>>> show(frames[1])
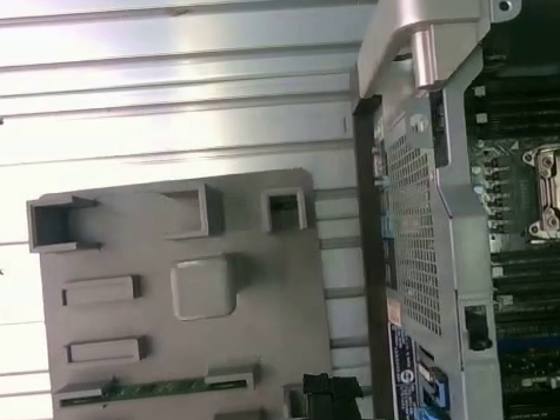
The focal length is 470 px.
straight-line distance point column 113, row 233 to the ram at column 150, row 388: 12.3 cm.
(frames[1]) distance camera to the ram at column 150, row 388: 35.8 cm.
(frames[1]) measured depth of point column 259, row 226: 36.4 cm.
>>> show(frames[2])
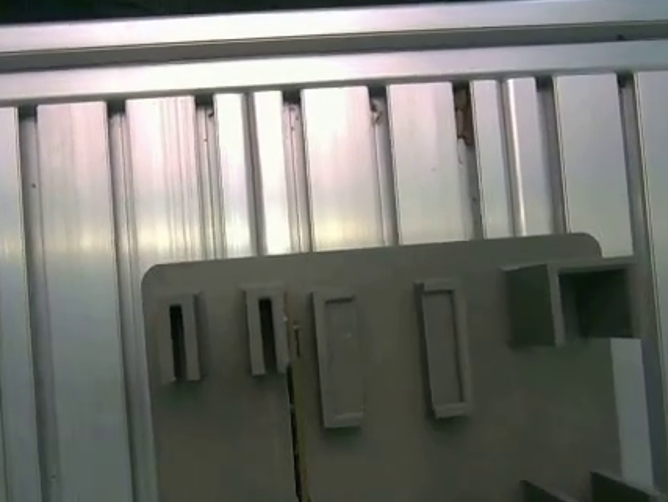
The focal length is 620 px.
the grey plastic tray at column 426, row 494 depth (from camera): 26.9 cm.
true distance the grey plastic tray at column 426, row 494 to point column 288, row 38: 21.4 cm.
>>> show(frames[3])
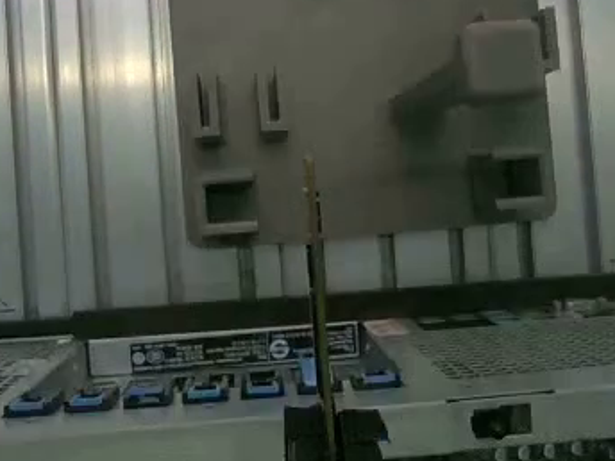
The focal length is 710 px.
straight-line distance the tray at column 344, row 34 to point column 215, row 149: 9.5 cm.
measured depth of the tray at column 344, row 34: 38.6 cm.
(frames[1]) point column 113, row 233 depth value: 36.6 cm.
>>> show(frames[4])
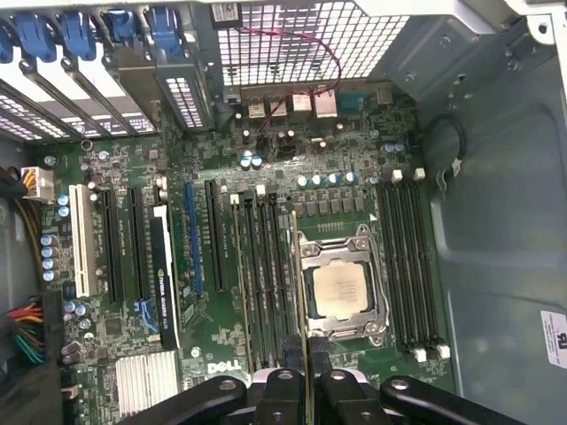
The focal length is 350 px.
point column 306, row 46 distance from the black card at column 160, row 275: 16.9 cm.
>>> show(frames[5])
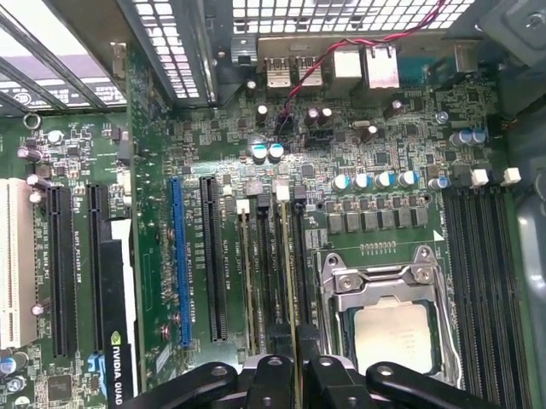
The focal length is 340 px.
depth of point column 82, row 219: 18.6 cm.
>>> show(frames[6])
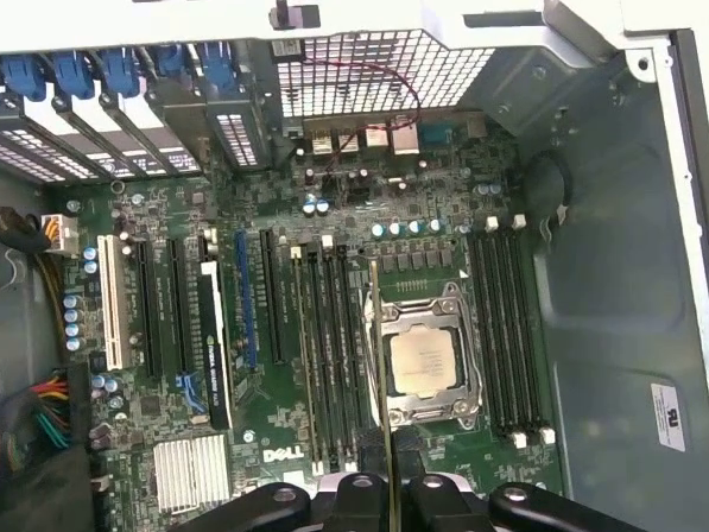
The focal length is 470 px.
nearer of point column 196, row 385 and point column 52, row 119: Point column 52, row 119.
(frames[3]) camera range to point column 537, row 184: 36.9 cm.
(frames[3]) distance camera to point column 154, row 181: 38.8 cm.
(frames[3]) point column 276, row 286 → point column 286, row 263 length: 1.4 cm.
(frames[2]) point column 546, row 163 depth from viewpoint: 30.4 cm.
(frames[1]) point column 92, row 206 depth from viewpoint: 36.8 cm.
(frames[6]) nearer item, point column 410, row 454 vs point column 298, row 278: Point column 410, row 454.
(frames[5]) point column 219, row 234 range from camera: 18.9 cm.
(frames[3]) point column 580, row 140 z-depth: 40.6 cm.
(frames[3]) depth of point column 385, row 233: 39.5 cm.
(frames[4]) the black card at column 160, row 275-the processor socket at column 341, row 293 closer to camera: The black card.
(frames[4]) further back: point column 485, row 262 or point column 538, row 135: Point column 485, row 262.
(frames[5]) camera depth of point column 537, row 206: 19.9 cm.
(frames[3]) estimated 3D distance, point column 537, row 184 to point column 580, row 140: 5.9 cm.
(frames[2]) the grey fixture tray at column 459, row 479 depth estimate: 27.2 cm.
